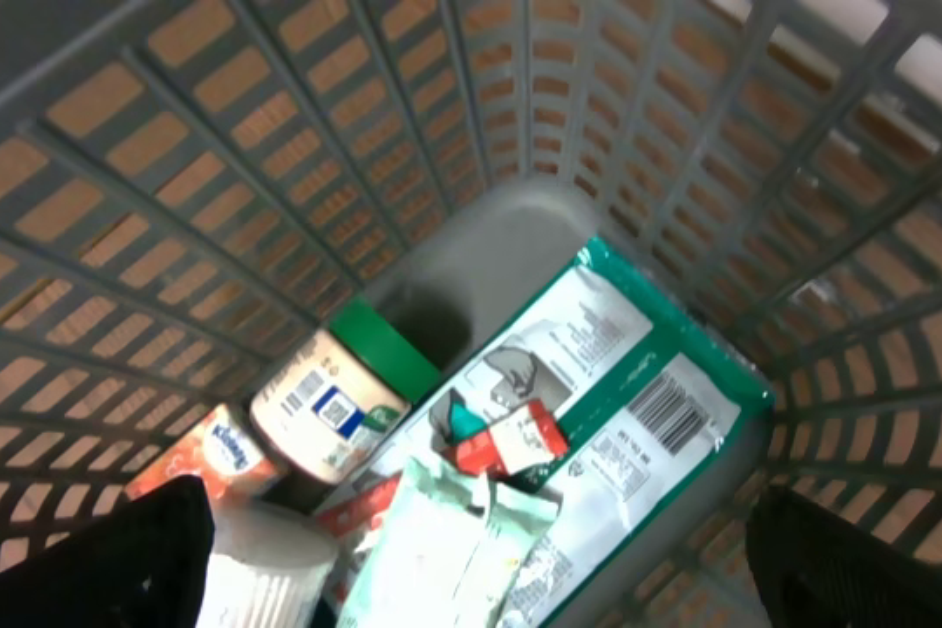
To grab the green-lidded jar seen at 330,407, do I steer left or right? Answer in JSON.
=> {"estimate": "left"}
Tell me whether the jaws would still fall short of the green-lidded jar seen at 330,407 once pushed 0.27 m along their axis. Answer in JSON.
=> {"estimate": false}
